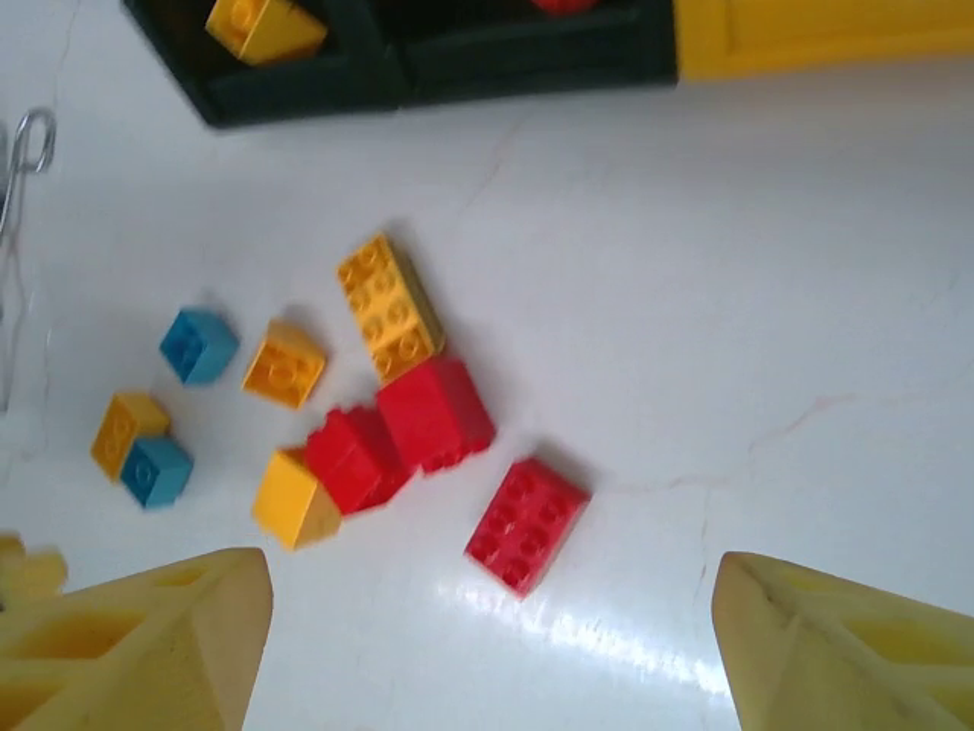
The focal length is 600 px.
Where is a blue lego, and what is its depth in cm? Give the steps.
Pixel: (198, 346)
Opposite edges: (179, 377), (217, 315)
Apparent size = √((217 − 179)² + (377 − 315)²) = 73 px
True size ≈ 4.1 cm
Distance = focal length × true size / apparent size = 600 × 4.1 / 73 = 33.7 cm
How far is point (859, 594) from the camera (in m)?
0.07
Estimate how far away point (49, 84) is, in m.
0.44
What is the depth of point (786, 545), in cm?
21.5
